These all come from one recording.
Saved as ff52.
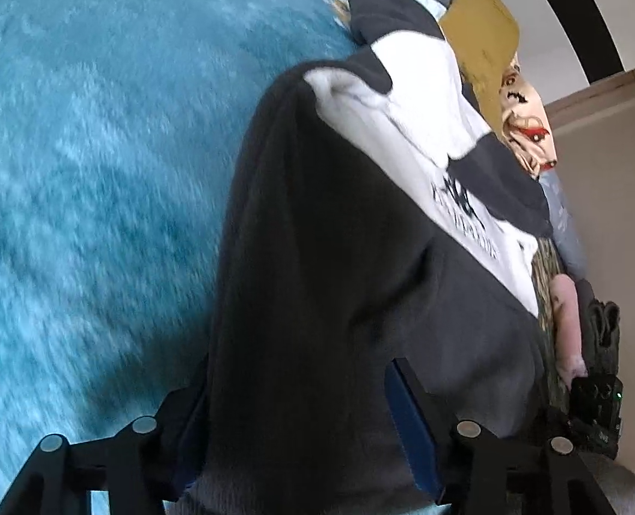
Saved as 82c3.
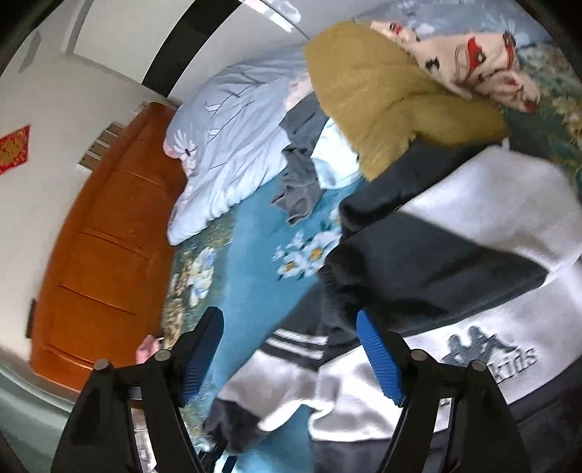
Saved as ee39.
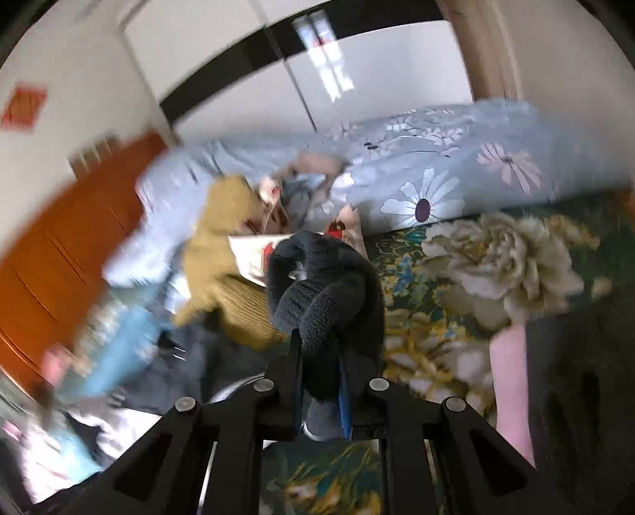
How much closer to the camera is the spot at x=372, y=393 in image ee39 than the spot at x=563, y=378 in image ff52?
39.5 cm.
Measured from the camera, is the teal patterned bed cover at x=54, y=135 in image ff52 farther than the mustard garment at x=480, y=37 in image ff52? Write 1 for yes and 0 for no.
0
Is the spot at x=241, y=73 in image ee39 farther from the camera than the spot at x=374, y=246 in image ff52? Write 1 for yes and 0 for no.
1
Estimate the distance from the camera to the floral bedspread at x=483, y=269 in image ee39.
29.7 cm.
